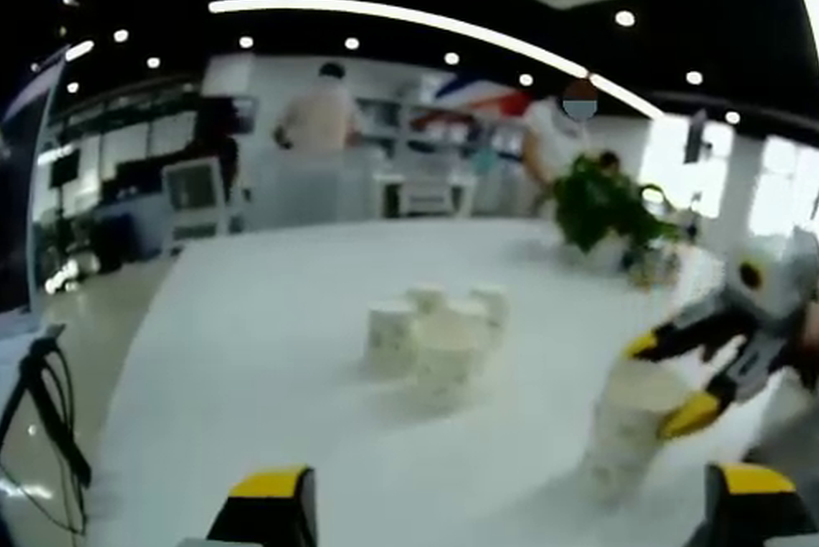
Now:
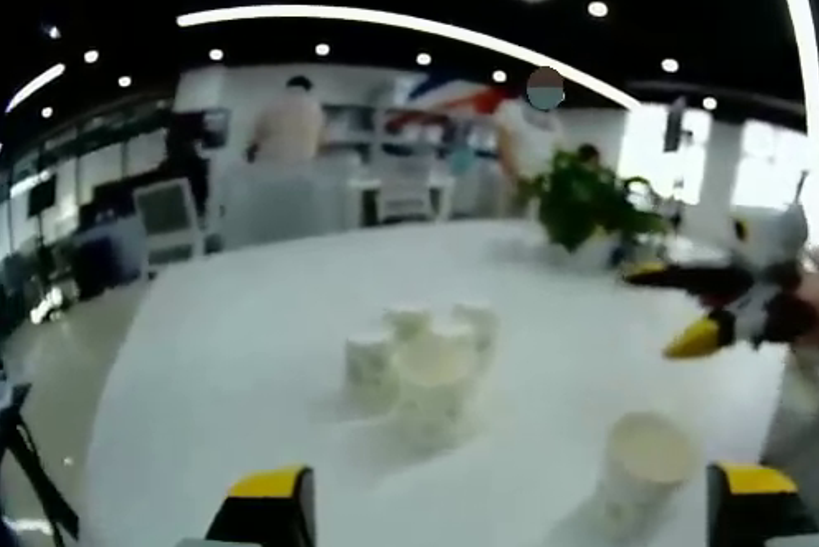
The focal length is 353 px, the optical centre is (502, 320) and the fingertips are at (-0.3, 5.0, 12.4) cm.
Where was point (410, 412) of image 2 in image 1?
[424, 376]
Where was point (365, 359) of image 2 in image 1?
[387, 326]
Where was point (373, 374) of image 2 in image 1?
[394, 339]
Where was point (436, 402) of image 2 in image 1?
[449, 368]
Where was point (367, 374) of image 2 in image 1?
[388, 338]
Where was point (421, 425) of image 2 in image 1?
[433, 390]
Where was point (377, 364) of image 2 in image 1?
[397, 331]
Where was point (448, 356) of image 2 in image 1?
[462, 327]
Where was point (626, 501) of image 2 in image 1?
[611, 465]
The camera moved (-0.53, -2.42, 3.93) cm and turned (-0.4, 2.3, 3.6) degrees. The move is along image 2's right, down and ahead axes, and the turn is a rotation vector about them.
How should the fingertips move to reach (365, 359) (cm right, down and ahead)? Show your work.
Same point in image 1: (387, 326)
Lens distortion: small
Without the rotation = (387, 326) rotated by (0.4, -2.3, -3.6) degrees = (372, 331)
Disparity in y = 331 - 359 = -28 px
Pixels from centre = 331 - 320 = 11 px
Depth = (focal length · move down - pixels from centre · move ahead) / disparity = (353 · (-2.42) - 11 · 3.93) / (-28) = (-854.26 - 43.23) / (-28) = -897.49 / (-28) = 32.1 cm
Right of the camera ≈ -13.2 cm
Down from the camera ≈ 3.8 cm
From the fingertips = (right, down, depth) - fingertips = (-13.2, 3.8, 32.1) - (-0.3, 5.0, 12.4) = (-12.9, -1.2, 19.7) cm
Between the fingers? no
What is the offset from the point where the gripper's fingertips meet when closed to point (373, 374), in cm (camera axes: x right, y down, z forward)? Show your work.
Same point in image 1: (394, 339)
Lens distortion: too large to triangulate
Depth by eye ≈ 32.9 cm
Right of the camera ≈ -12.7 cm
Down from the camera ≈ 5.3 cm
From the fingertips = (right, down, depth) - fingertips = (-12.7, 5.3, 32.9) - (-0.3, 5.0, 12.4) = (-12.4, 0.3, 20.5) cm
Between the fingers? no
